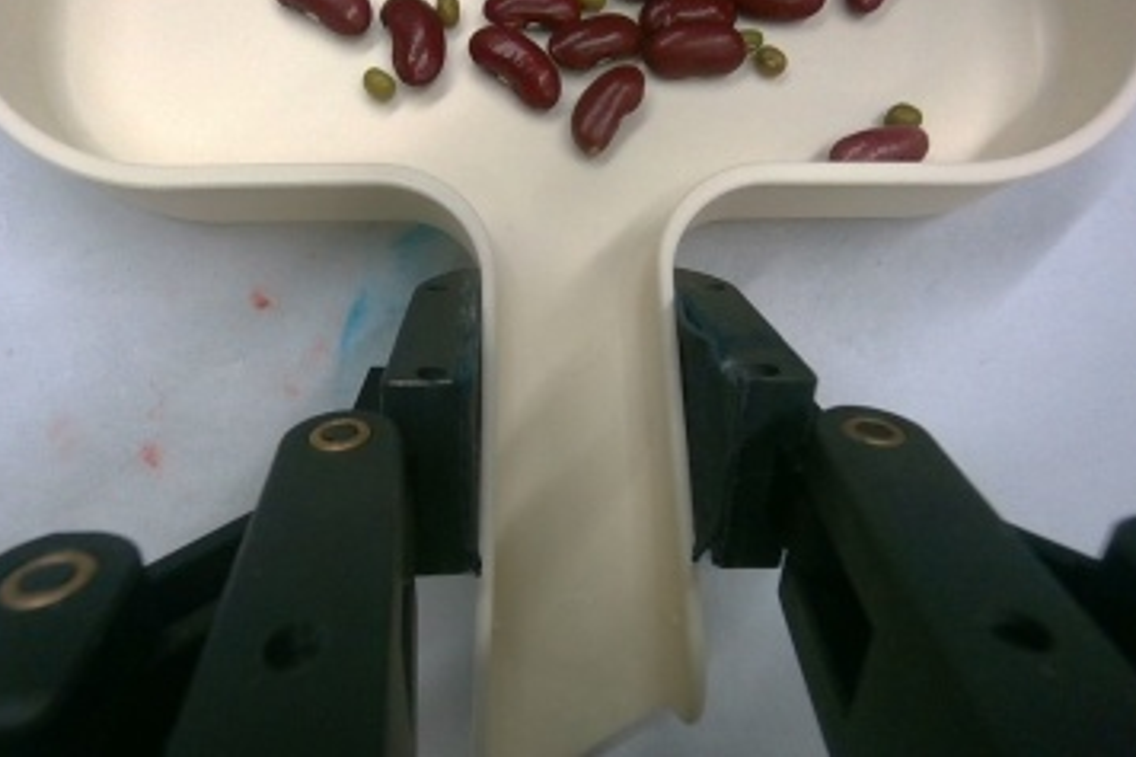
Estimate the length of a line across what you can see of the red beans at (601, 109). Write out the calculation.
Actual size ≈ 1.5 cm
Edge pixels: (576, 143), (635, 67)
Size in the image = √((635 - 576)² + (143 - 67)²) = 96 px
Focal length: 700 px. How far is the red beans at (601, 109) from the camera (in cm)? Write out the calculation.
Depth = focal length × actual size / size in the image = 700 × 1.5 / 96 = 10.9 cm
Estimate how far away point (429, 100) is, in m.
0.109
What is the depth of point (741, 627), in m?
0.101
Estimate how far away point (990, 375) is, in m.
0.111
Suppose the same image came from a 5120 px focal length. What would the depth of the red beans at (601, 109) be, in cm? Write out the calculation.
Depth = focal length × actual size / size in the image = 5120 × 1.5 / 96 = 80.0 cm
